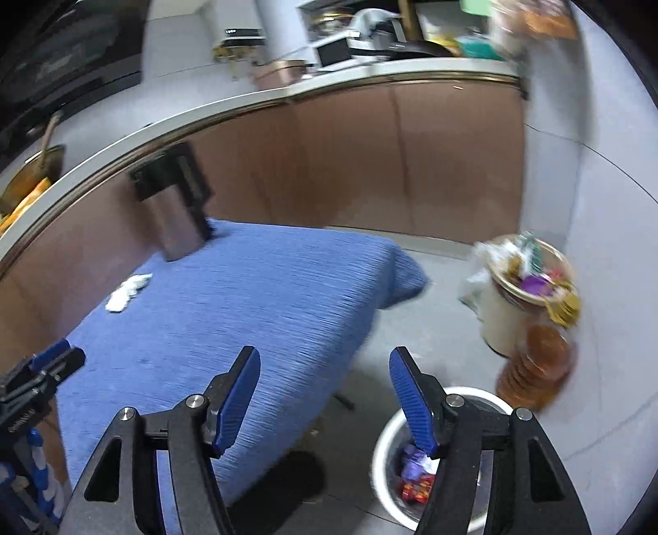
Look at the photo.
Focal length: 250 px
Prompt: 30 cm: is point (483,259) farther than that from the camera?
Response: yes

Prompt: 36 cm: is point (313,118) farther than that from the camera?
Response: yes

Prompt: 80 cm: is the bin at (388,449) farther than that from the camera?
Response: no

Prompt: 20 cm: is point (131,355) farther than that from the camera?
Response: yes

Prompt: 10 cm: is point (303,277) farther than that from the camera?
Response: yes

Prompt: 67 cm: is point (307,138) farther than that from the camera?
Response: yes

